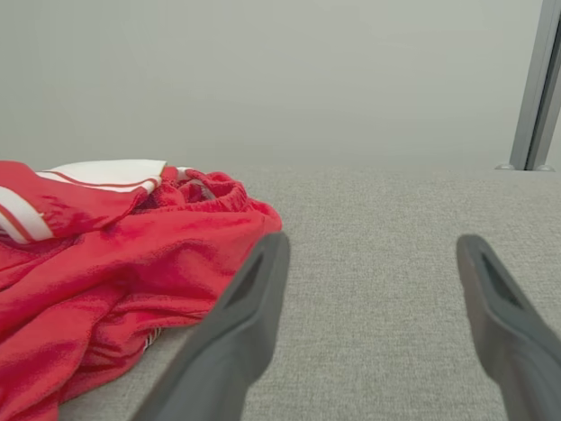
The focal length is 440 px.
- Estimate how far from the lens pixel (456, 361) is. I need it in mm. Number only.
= 217
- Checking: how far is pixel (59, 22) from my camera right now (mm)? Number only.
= 751
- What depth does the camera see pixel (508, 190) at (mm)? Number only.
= 376
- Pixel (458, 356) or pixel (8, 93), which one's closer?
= pixel (458, 356)
